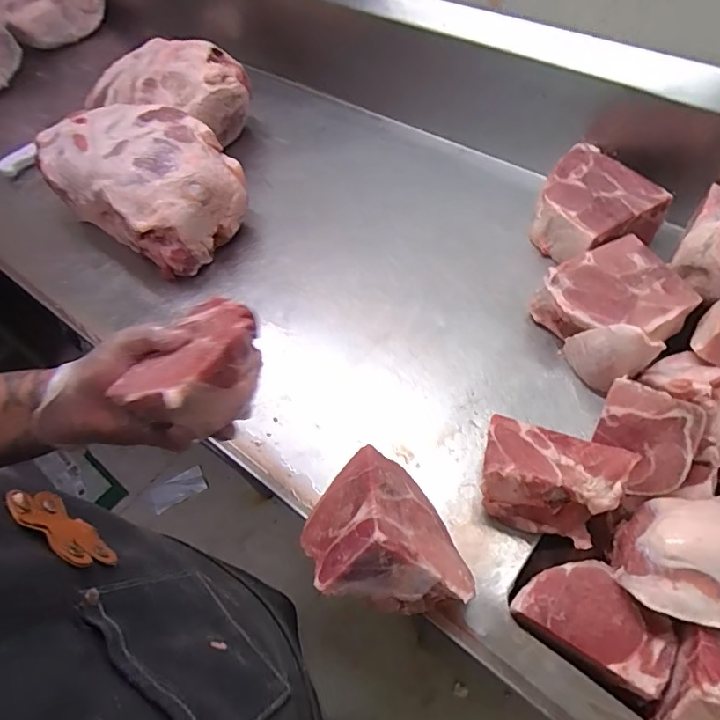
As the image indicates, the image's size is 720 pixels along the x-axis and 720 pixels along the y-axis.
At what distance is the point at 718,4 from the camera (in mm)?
616

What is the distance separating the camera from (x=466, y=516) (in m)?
0.542

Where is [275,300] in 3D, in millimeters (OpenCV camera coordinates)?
(-123, -87, 738)

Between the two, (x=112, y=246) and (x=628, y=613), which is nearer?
(x=628, y=613)

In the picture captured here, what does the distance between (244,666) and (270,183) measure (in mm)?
796

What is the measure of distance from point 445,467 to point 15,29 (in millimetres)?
1356

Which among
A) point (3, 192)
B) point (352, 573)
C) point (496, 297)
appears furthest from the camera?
point (3, 192)

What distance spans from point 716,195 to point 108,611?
0.785 m

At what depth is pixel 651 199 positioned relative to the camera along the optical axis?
2.164 ft

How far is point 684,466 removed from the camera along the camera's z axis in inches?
19.59

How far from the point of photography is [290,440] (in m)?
0.623

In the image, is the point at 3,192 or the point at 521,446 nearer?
the point at 521,446

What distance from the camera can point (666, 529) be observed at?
452mm

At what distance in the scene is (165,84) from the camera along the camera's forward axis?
32.99 inches

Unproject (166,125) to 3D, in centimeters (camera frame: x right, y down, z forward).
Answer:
(-29.0, -35.2, 75.8)

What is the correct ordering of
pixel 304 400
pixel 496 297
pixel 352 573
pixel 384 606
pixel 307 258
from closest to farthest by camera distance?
pixel 352 573, pixel 384 606, pixel 304 400, pixel 496 297, pixel 307 258

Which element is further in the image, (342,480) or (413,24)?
(413,24)

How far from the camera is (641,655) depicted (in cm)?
44.9

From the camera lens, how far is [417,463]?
22.03 inches

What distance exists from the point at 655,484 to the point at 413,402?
10.63 inches

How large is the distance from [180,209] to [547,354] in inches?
21.09

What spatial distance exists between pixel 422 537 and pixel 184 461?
1.254 meters

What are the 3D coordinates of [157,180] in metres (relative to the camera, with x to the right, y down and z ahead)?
(-0.280, -0.248, 0.700)
